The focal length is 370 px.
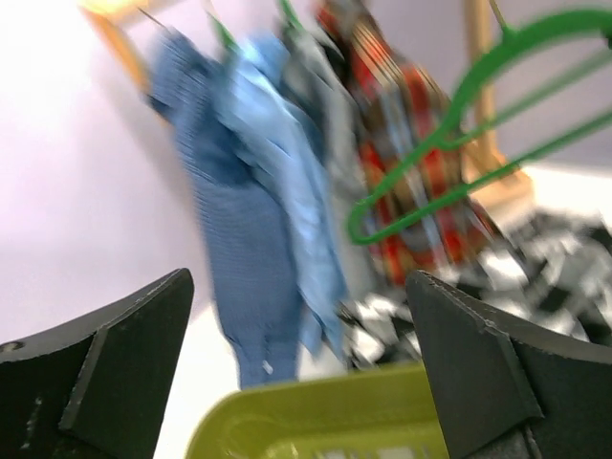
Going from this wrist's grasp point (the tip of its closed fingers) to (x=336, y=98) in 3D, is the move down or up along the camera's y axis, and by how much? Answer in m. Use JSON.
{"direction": "up", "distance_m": 0.162}

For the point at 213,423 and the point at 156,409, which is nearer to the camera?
the point at 156,409

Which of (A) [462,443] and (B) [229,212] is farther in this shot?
(B) [229,212]

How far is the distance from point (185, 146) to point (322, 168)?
0.579 feet

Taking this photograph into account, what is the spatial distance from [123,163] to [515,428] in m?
0.71

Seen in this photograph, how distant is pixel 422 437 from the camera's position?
486 mm

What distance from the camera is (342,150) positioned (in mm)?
410

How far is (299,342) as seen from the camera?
0.68m

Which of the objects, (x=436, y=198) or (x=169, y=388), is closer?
(x=169, y=388)

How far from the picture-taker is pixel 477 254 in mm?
441

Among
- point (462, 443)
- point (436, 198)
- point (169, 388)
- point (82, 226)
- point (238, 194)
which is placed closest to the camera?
point (462, 443)

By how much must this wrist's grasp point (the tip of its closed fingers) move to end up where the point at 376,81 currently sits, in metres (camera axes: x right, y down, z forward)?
(0.072, -0.173, 0.229)

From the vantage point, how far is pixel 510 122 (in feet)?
2.76

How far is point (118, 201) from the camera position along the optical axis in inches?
26.24

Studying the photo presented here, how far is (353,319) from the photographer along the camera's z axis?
1.507 ft

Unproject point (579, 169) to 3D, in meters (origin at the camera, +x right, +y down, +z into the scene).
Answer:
(0.543, -0.126, 0.737)

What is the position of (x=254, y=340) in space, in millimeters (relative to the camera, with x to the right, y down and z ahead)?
(-94, 192, 662)

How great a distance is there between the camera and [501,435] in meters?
0.08

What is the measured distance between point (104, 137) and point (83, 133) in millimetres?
32

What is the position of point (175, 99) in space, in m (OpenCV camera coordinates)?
(-0.182, -0.184, 0.512)

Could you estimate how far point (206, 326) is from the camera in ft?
2.65

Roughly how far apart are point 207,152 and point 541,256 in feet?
1.40

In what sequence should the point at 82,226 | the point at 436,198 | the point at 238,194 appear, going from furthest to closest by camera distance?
the point at 82,226 > the point at 238,194 > the point at 436,198

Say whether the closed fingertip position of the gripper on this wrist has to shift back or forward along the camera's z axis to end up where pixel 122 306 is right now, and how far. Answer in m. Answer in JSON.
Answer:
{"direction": "back", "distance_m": 0.046}

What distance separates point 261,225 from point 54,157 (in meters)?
0.36

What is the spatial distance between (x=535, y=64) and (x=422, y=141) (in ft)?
1.70

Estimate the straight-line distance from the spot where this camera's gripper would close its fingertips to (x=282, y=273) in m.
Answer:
0.41
